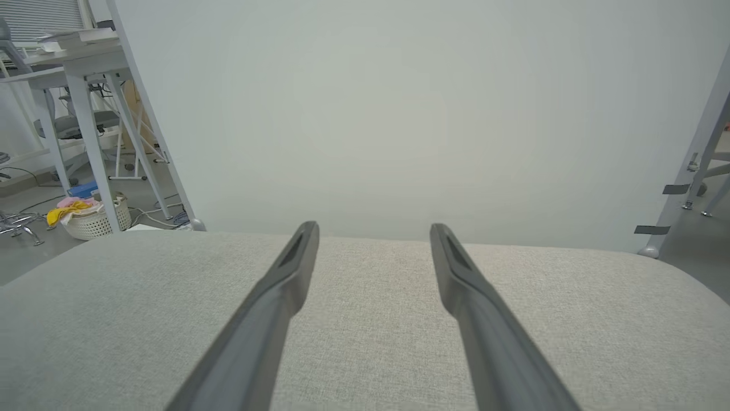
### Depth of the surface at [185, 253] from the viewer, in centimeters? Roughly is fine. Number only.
47

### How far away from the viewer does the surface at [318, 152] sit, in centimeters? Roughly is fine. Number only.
66

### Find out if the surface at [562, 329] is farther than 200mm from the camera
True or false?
True

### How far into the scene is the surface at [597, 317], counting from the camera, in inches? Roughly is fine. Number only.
12

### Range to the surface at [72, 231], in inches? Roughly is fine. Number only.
52

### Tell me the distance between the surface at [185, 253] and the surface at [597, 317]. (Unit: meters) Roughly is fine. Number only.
0.58

